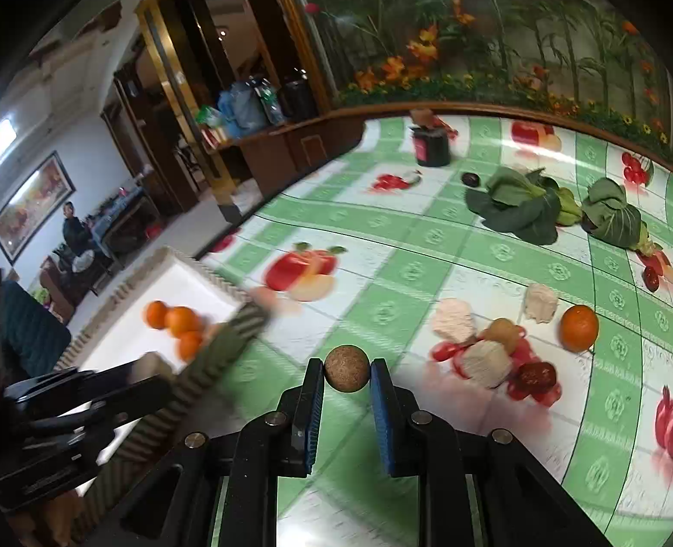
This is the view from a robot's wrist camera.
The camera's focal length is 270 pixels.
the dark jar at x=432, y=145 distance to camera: 35 cm.
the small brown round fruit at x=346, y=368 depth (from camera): 11 cm.
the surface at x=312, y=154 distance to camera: 138 cm.
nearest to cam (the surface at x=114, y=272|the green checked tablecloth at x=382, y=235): The green checked tablecloth at x=382, y=235.
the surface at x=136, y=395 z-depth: 10 cm.
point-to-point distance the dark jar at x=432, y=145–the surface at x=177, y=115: 231 cm.
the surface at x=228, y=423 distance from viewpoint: 16 cm.
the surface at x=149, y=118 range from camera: 243 cm.
